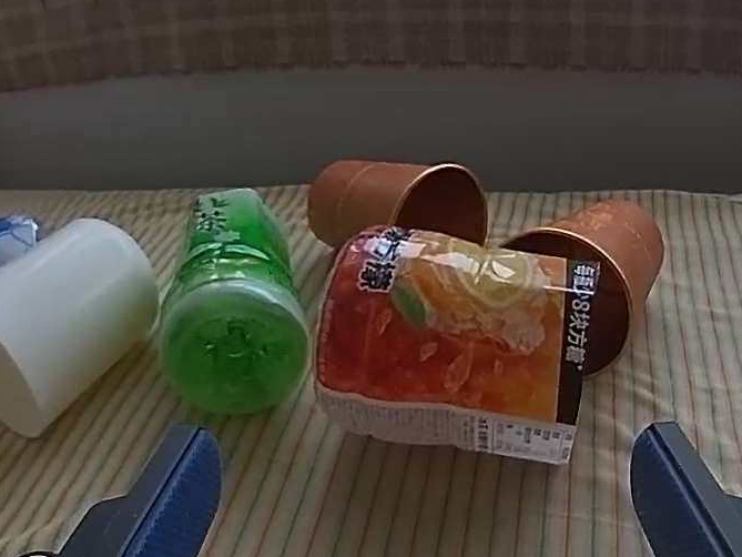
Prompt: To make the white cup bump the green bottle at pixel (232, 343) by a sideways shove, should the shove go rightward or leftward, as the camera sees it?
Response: rightward

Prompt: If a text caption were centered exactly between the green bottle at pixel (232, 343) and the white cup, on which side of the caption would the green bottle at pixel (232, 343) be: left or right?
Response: right

